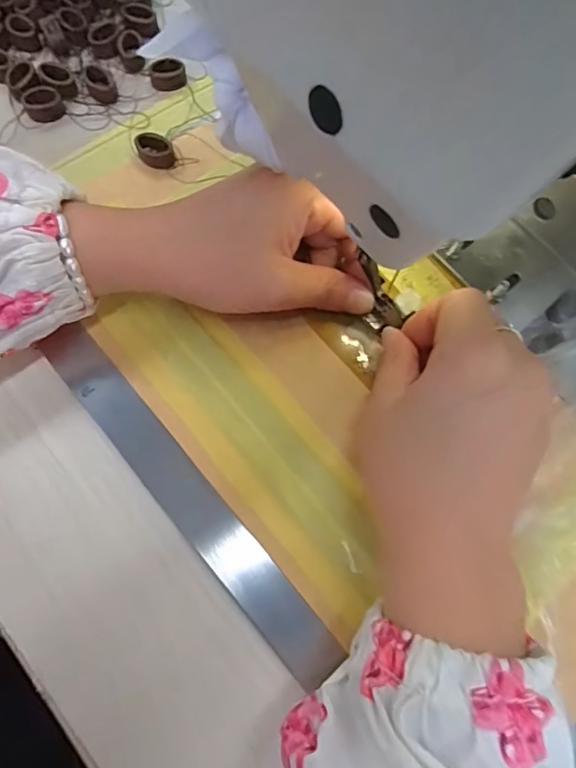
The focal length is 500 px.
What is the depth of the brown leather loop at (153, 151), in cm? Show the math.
Edge pixels: (136, 151), (174, 151)
Actual size ≈ 2.0 cm
Size in the image = 174 - 136 = 38 px
Distance from the camera = focal length * actual size / size in the image = 500 * 2.0 / 38 = 26.3 cm
